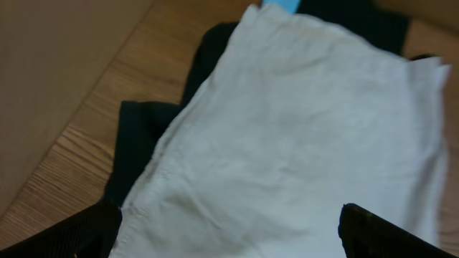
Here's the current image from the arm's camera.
Forward gap along the gripper's pointing direction between gripper tips and the black garment seen at 145,117? Roughly is fine.
It's 20 cm.
In this wrist-cam shot, is the black garment seen at 145,117 right of the fingers? Return a boolean.
False
